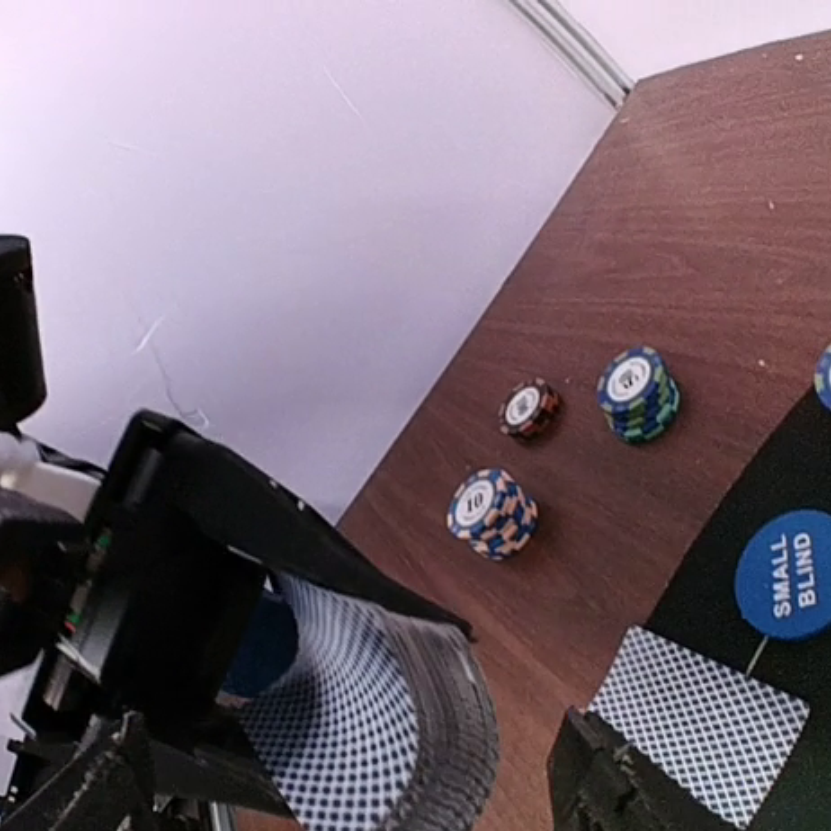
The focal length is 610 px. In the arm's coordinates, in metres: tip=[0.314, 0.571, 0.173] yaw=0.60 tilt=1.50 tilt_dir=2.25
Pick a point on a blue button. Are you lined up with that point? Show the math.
Blue button: pixel (795, 583)
Where the gripper would land if lowered vertically: (357, 753)
Offset right in the image ≈ 0.069 m
Offset up in the image ≈ 0.064 m
Image right, in the arm's axes = (cos(yaw), sin(yaw)) = (cos(0.60), sin(0.60)) = (0.825, 0.565)
Image up, in the arm's axes = (-sin(yaw), cos(yaw)) = (-0.565, 0.825)
Move = offset right × image right + offset up × image up = 0.069 × (0.825, 0.565) + 0.064 × (-0.565, 0.825) = (0.021, 0.092) m
New position = tip + move = (0.314, 0.571) + (0.021, 0.092) = (0.335, 0.663) m
Distance to move = √(0.021² + 0.092²) = 0.094 m
Lined up (within 0.02 m)? 0.094 ≥ 0.02, so no
